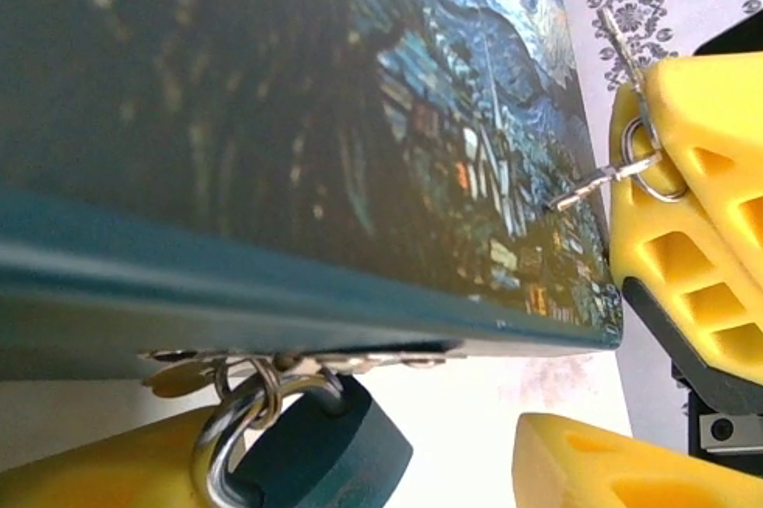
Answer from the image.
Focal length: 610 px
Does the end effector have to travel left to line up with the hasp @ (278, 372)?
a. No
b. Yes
b
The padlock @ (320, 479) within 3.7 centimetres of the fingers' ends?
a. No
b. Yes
b
